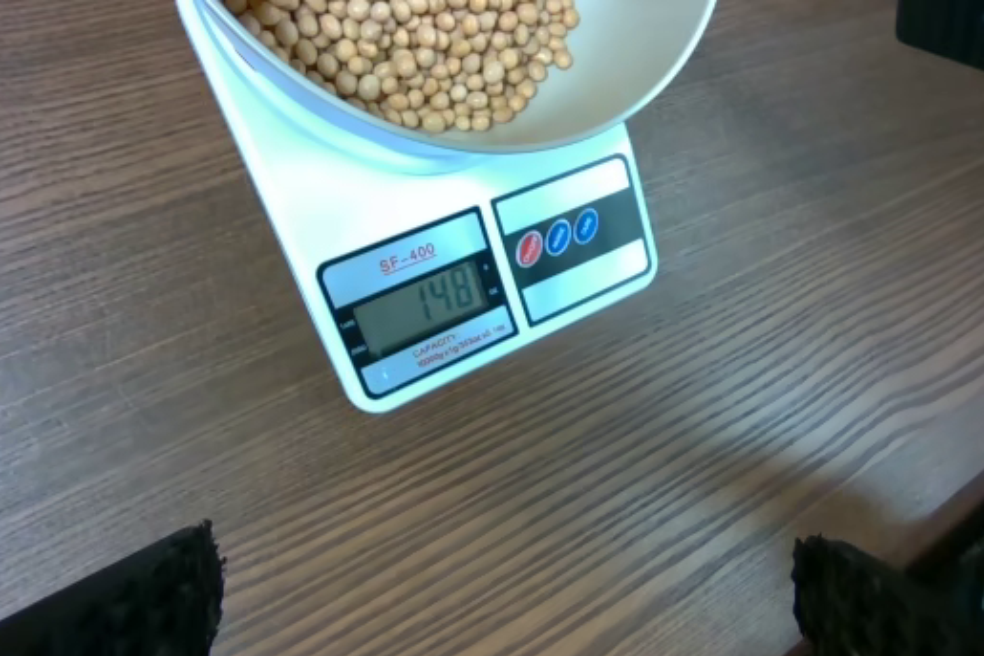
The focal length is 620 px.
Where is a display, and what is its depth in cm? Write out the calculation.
Location: (409, 314)
Edges: (363, 333), (480, 284)
Size in pixels = sqrt((480 - 363)**2 + (333 - 284)**2) = 127 px
Physical size ~ 5.0 cm
Depth = focal length * physical size / size in pixels = 620 * 5.0 / 127 = 24.4 cm
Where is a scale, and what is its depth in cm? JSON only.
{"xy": [459, 251], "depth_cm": 24.4}
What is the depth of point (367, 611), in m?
0.259
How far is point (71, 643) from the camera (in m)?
0.066
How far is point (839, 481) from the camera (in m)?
0.371
